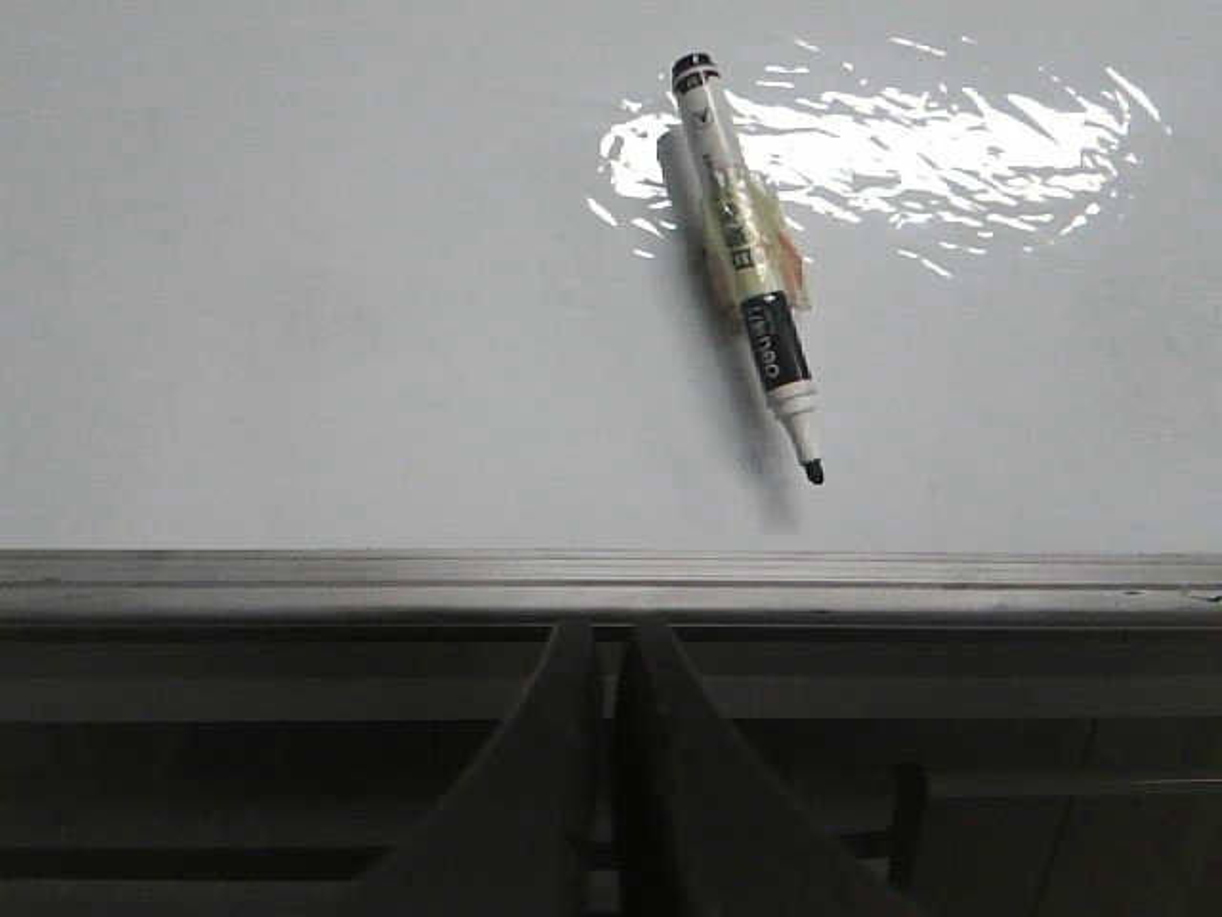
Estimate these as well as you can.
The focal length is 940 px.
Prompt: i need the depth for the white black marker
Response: Approximately 28.0 centimeters

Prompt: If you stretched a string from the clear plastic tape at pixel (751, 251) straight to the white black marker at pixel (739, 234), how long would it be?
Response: Approximately 0.6 centimeters

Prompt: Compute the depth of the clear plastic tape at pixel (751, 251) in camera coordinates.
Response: Approximately 27.9 centimeters

